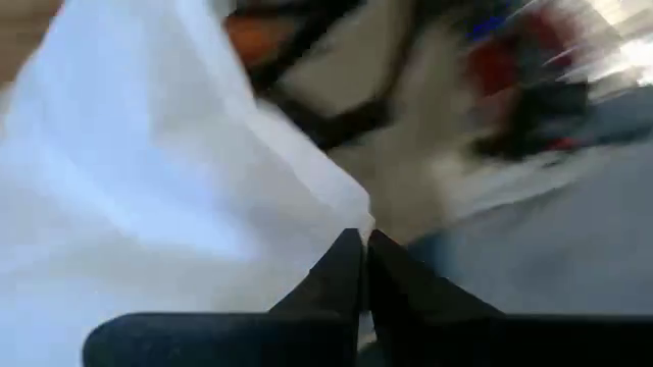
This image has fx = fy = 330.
Give the 3D distance separating the spot at pixel (x=329, y=321) and the spot at pixel (x=350, y=277). Tell me briefly. -> That's roughly 3.6 centimeters.
From where this photo was taken, how far away is the spot at pixel (x=329, y=321)? Tell me briefly. -> The spot at pixel (x=329, y=321) sits about 3.4 centimeters away.
What's the camera depth reading for the spot at pixel (x=383, y=330)? Tell me briefly. -> The spot at pixel (x=383, y=330) sits about 7.9 centimeters away.
Out of the spot at pixel (x=180, y=331) and the spot at pixel (x=373, y=254), which is closer in? Tell me briefly. -> Closer: the spot at pixel (x=180, y=331)
From this vantage point, how far off is the spot at pixel (x=387, y=263)? Tell me briefly. -> The camera is 7.7 centimeters from the spot at pixel (x=387, y=263).
Can you measure the spot at pixel (x=373, y=254) to the spot at pixel (x=387, y=263)? Tell me briefly. -> Around 0.8 centimeters.
